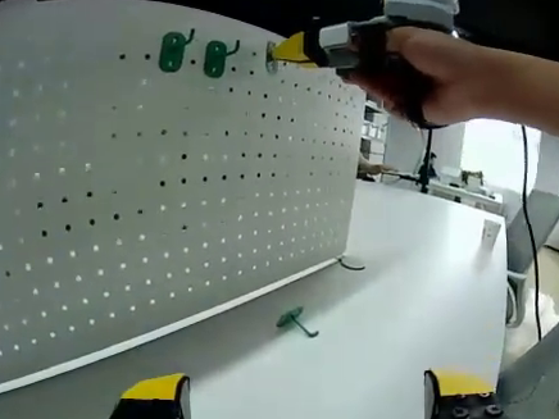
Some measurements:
**Question:** Farther one, the spot at (535, 224) or the spot at (217, 374)?
**Answer:** The spot at (535, 224) is further away.

**Question:** From the viewpoint of this shot, is the spot at (130, 209) under 53 cm away? Write 1 for yes and 0 for no.
**Answer:** 1

**Question:** Checking: how far is the spot at (150, 101) from my camera right now in centimeters?
**Answer:** Close to 22.9 cm.

**Question:** Give me the range from the camera to the spot at (207, 294). (Unit: centimeters)
**Answer:** Close to 32.8 cm.

**Question:** please estimate depth for the spot at (530, 212)
(Unit: centimeters)
**Answer:** It's about 83.4 cm away.

